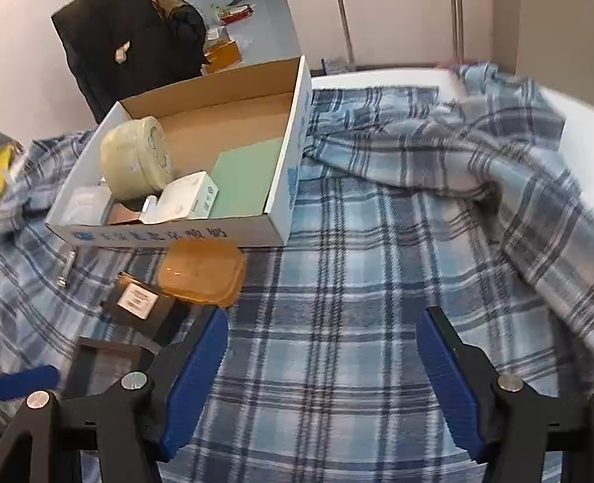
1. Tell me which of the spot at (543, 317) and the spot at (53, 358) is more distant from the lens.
The spot at (53, 358)
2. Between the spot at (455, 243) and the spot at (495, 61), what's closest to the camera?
The spot at (455, 243)
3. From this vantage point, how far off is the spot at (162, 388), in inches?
About 3.0 in
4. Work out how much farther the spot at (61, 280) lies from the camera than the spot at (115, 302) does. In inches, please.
About 1.8 in
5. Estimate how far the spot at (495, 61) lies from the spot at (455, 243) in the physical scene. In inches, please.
About 59.7 in
